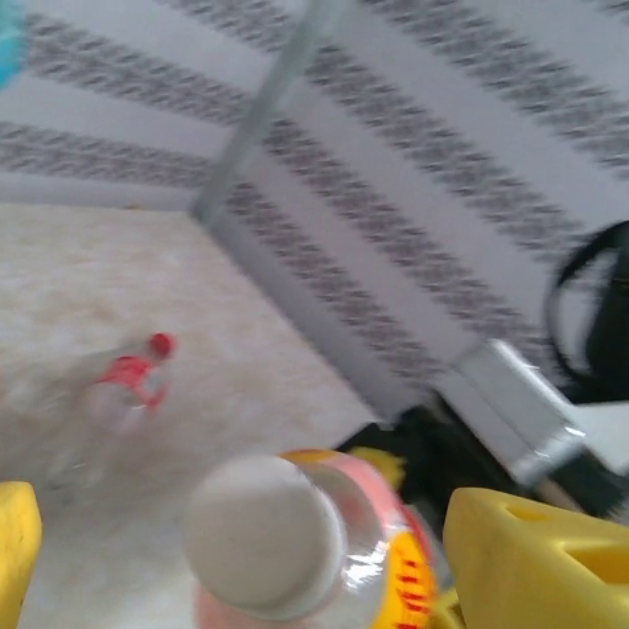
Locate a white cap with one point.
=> (x=267, y=535)
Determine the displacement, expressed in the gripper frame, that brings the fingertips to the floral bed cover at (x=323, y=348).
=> There isn't a floral bed cover in this view.
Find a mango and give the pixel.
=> This image doesn't seem to have a mango in it.
